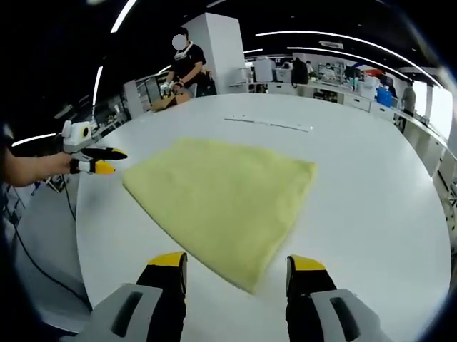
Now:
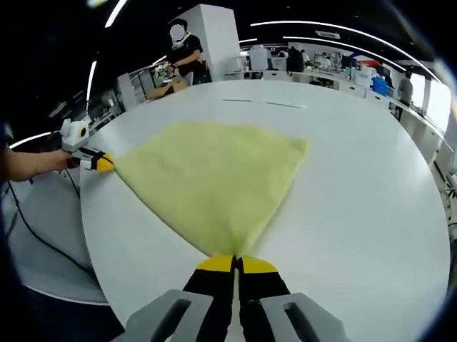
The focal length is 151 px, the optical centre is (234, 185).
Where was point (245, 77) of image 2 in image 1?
[250, 89]
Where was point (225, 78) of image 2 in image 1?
[229, 91]
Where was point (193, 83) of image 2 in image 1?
[197, 94]
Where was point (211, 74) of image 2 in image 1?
[215, 85]
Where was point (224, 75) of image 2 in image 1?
[229, 87]
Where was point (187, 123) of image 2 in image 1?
[185, 147]
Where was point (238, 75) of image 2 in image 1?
[243, 87]
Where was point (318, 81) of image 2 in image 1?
[322, 93]
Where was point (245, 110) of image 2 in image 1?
[249, 132]
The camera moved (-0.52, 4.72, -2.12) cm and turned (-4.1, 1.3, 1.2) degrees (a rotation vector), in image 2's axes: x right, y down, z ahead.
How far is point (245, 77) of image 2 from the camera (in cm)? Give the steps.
In image 1: (250, 89)
Lens distortion: too large to triangulate
Estimated depth ≈ 218.9 cm
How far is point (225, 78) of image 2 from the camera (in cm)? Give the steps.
In image 1: (229, 91)
Lens distortion: too large to triangulate
Estimated depth ≈ 227.8 cm
